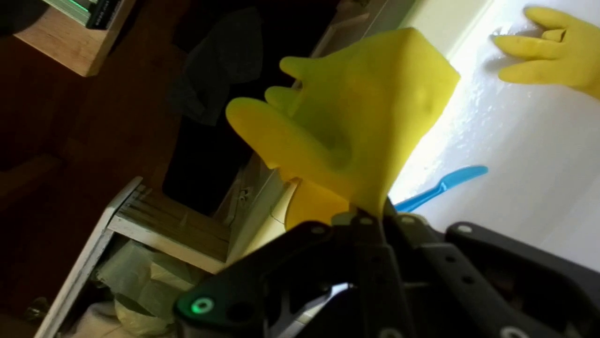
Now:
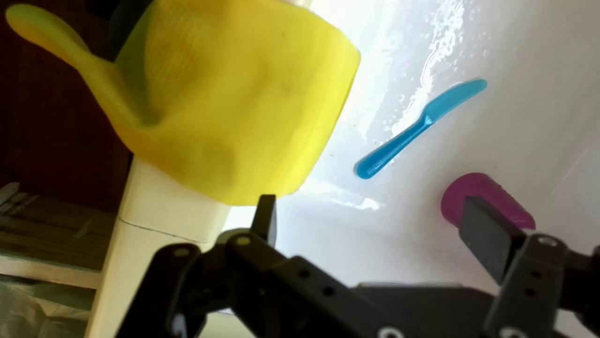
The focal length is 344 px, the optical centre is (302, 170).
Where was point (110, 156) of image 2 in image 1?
[152, 162]
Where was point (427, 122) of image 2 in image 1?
[443, 187]
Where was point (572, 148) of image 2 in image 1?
[544, 227]
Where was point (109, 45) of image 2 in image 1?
[183, 73]
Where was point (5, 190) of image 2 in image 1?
[135, 181]
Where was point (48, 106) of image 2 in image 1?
[112, 110]
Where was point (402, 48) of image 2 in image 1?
[433, 135]
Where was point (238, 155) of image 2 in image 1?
hidden
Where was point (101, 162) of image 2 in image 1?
[143, 165]
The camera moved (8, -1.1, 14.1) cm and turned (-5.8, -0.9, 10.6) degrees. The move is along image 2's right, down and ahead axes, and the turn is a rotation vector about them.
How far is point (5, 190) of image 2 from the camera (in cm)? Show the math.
Match in image 1: (135, 181)
Lens distortion: small
Corrected for the turn = (135, 181) rotated by (5.8, 0.9, -10.6) degrees = (144, 176)
Parallax in x = 144 - 5 = 139 px
Pixels from centre = 144 - 302 = -158 px
Depth = (focal length * move right - pixels from centre * move ahead) / parallax = (344 * 8 - (-158) * 14.1) / 139 = (2752 - (-2227.8)) / 139 = 4979.8 / 139 = 35.8 cm
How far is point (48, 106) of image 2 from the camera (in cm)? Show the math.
Match in image 1: (112, 110)
Lens distortion: small
Corrected for the turn = (112, 110) rotated by (5.8, 0.9, -10.6) degrees = (105, 110)
Parallax in x = 105 - 48 = 57 px
Pixels from centre = 105 - 302 = -197 px
Depth = (focal length * move right - pixels from centre * move ahead) / parallax = (344 * 8 - (-197) * 14.1) / 57 = (2752 - (-2777.7)) / 57 = 5529.7 / 57 = 97.0 cm
